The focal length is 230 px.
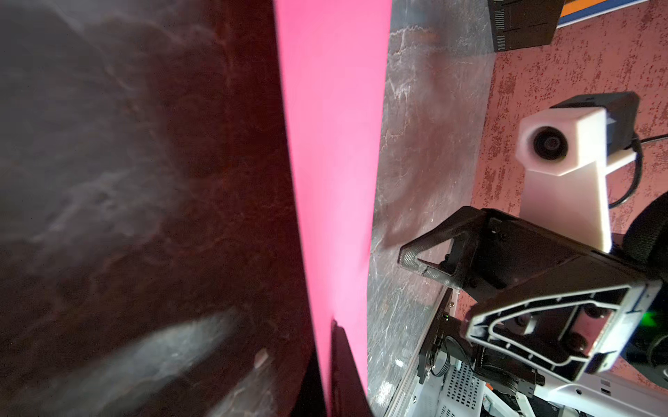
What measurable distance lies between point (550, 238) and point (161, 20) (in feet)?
0.681

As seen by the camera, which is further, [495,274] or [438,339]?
[438,339]

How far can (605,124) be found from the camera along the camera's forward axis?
4.76 inches

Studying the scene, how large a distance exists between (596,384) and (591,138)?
0.384 metres

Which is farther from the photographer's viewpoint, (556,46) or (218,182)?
(556,46)

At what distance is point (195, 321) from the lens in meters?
0.069

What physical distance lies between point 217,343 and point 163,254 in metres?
0.035

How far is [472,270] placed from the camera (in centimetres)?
19.6

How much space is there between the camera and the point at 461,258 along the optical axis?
0.192 meters

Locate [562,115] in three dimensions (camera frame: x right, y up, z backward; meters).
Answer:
(0.126, 0.047, -0.128)

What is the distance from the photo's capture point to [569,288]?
0.119m

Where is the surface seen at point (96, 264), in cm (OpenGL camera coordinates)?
(-5.0, -1.2, -5.0)

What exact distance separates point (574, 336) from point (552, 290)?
3.9cm

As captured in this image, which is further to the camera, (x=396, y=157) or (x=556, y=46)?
(x=556, y=46)

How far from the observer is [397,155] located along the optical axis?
170mm

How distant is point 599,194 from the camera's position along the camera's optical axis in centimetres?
13.1

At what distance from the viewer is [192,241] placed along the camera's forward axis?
0.213 ft
